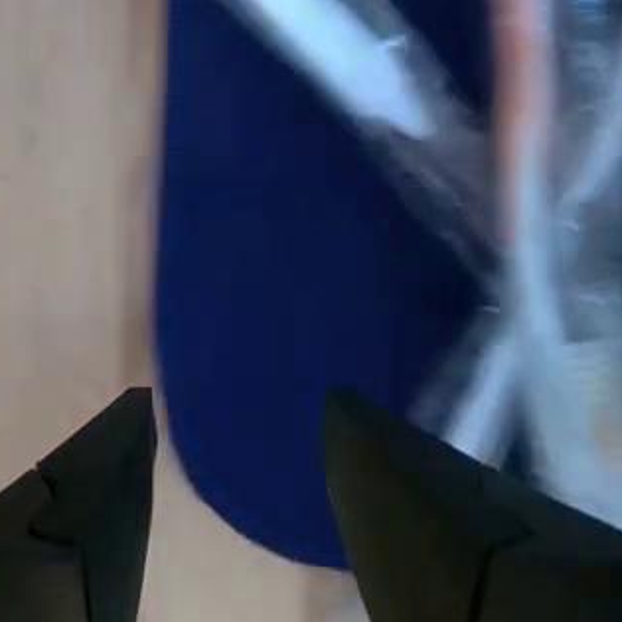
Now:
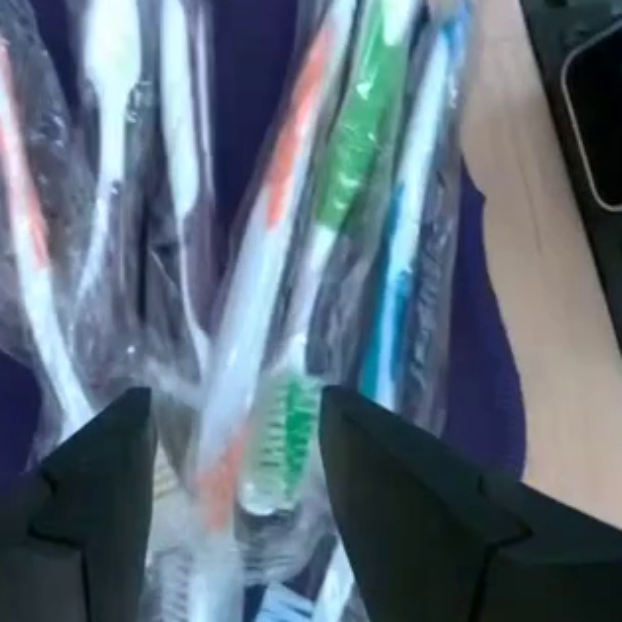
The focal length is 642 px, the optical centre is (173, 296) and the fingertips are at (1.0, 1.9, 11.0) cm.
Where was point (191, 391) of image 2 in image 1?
out of view
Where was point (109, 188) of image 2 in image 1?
out of view
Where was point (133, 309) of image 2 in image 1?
[619, 242]
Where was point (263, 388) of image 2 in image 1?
out of view
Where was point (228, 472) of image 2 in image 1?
out of view
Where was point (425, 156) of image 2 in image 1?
out of view
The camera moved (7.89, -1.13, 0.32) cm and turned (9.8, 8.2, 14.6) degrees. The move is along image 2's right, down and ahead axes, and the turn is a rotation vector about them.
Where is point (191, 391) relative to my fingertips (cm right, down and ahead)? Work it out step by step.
Match in image 1: out of view, so can't triangulate
Depth by eye ≈ 13.9 cm
Right of the camera = (x − centre x) × depth / focal length = (191 − 173) × 13.9 / 642 = 0.4 cm
Down from the camera = (y − centre y) × depth / focal length = (391 − 296) × 13.9 / 642 = 2.1 cm
Offset = (right, down, depth) − fingertips = (0.4, 2.1, 13.9) − (1.0, 1.9, 11.0) = (-0.6, 0.2, 2.9) cm
If I closed now, would that point be between the fingertips? no
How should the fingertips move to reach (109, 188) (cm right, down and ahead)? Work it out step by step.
Match in image 1: out of view, so can't triangulate
Depth by eye ≈ 14.4 cm
Right of the camera = (x − centre x) × depth / focal length = (109 − 173) × 14.4 / 642 = -1.4 cm
Down from the camera = (y − centre y) × depth / focal length = (188 − 296) × 14.4 / 642 = -2.4 cm
Offset = (right, down, depth) − fingertips = (-1.4, -2.4, 14.4) − (1.0, 1.9, 11.0) = (-2.4, -4.3, 3.4) cm
If I closed now, would that point be between the fingertips? no
